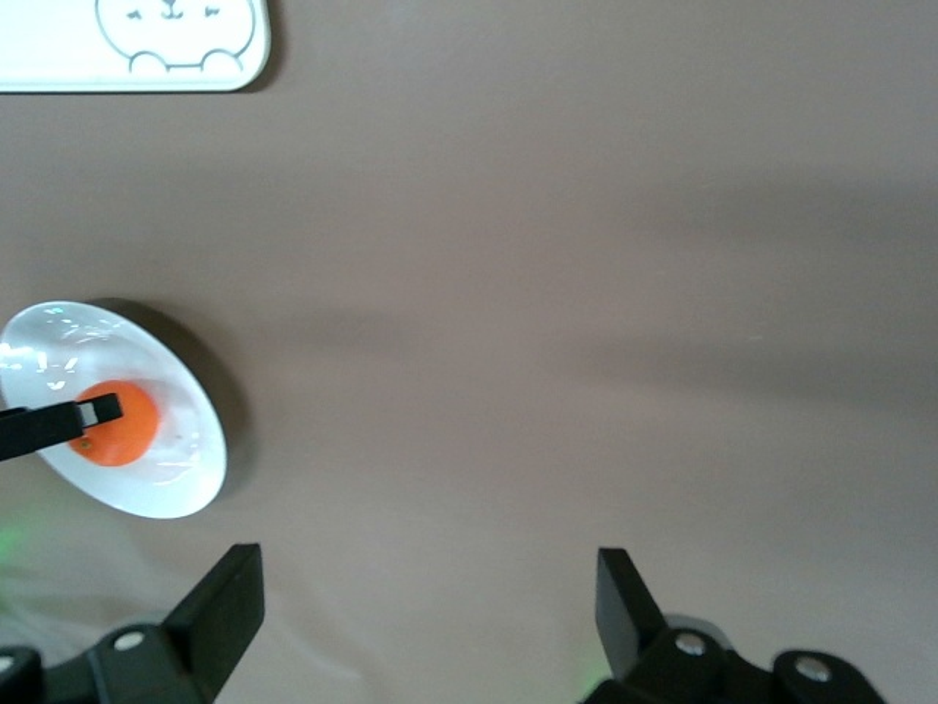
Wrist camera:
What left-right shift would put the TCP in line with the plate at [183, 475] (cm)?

Just about 26 cm left.

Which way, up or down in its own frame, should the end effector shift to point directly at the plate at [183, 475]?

You'd move down.

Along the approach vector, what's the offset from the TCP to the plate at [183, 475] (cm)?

36 cm along the approach axis.

